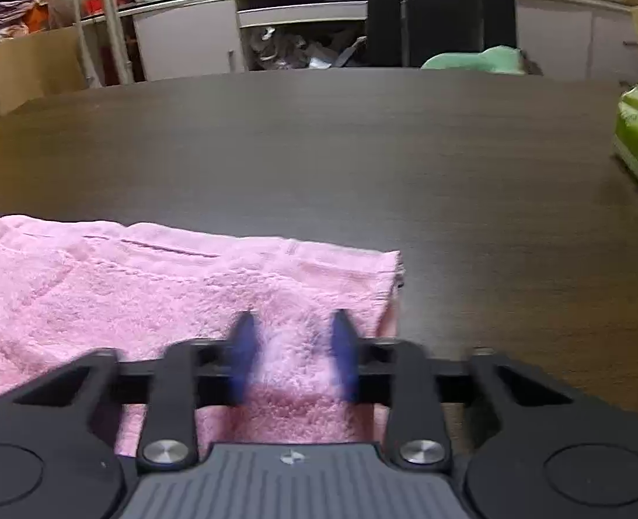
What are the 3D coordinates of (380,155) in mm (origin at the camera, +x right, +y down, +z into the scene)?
(43, -72, 295)

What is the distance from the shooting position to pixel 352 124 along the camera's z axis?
1.122ft

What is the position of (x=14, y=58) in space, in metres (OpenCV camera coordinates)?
(-1.065, -0.685, 1.124)

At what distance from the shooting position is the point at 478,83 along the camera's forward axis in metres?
0.419

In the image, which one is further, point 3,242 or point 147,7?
point 147,7

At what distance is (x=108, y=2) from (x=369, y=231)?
135.8 cm

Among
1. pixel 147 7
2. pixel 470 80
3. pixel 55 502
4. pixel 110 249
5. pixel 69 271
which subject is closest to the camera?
pixel 55 502

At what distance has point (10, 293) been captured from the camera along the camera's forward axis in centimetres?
18.0

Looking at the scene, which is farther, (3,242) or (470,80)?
(470,80)

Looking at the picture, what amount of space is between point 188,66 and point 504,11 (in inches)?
42.15

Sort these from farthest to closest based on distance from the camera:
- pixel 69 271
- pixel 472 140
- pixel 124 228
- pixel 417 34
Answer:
1. pixel 417 34
2. pixel 472 140
3. pixel 124 228
4. pixel 69 271

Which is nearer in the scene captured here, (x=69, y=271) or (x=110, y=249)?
(x=69, y=271)

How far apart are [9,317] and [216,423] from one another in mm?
133

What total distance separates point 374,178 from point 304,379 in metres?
0.175

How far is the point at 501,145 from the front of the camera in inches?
11.73

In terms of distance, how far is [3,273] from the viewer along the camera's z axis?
18.8 cm

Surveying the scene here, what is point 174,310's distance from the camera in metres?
0.149

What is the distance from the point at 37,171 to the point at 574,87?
573 millimetres

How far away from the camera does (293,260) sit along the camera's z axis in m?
0.195

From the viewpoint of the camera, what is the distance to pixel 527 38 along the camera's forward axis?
1.184 m

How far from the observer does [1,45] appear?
105.4 centimetres

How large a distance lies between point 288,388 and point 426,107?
315 mm

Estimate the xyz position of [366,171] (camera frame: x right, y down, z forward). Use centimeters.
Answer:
(3.1, -5.7, 27.9)
